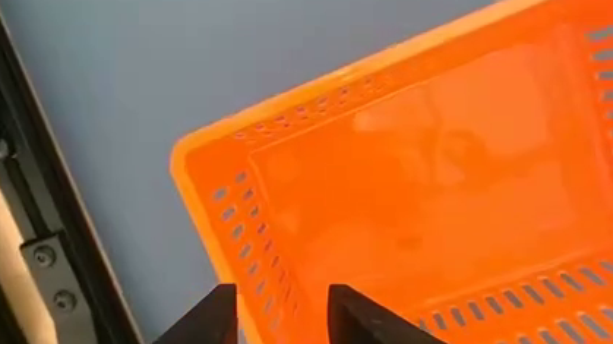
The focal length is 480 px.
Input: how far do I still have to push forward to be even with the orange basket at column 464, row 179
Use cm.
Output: That'd be 8.4 centimeters.
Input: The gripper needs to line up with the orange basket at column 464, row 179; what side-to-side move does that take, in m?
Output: About 0.079 meters right, I think.
